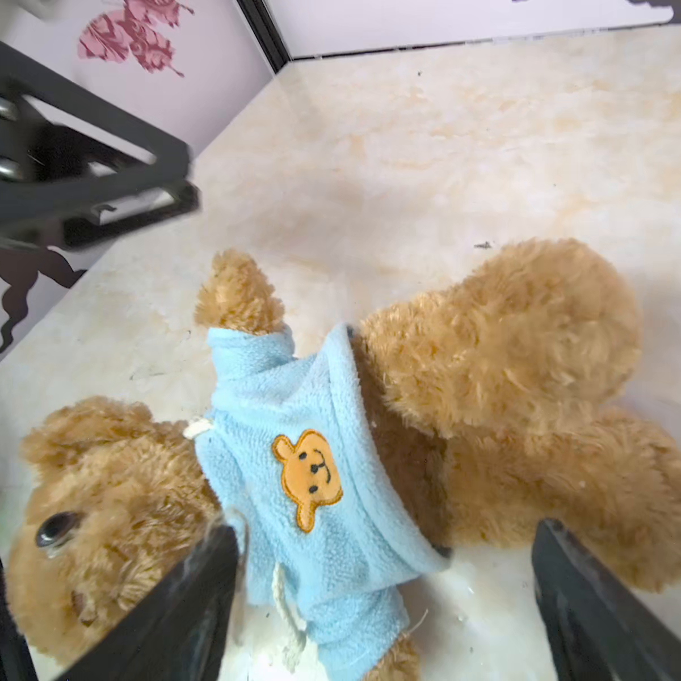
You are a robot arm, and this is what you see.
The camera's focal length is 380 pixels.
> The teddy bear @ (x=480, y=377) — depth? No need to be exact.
129 mm
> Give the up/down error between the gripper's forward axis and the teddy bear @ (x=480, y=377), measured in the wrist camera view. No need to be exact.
14 mm up
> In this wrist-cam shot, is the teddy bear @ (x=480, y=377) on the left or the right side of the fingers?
Right
